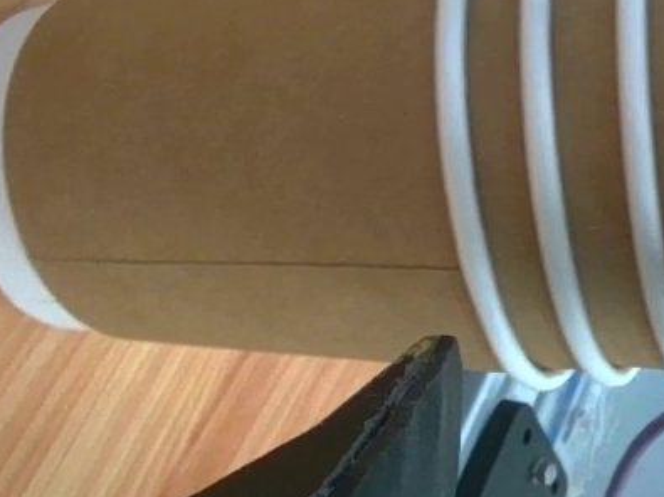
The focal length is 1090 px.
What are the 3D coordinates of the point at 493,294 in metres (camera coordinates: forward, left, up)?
(0.151, -0.022, -0.006)

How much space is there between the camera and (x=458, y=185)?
14.4cm

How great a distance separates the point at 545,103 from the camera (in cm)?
13.6

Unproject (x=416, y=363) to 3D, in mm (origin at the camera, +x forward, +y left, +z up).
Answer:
(134, -11, -14)

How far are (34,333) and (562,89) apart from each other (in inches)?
5.30

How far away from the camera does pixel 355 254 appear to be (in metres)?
0.160

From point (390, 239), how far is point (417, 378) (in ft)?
0.102

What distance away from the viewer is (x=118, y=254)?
189 mm

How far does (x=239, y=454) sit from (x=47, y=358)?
6.7 cm

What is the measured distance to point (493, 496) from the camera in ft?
1.265

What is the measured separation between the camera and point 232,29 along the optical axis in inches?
6.65

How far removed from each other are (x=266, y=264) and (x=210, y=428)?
117mm

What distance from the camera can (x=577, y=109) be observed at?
0.135 metres

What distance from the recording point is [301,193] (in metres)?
0.161

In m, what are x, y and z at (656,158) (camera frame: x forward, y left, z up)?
(0.131, -0.040, 0.011)

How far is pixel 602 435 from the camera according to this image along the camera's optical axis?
48.5 cm
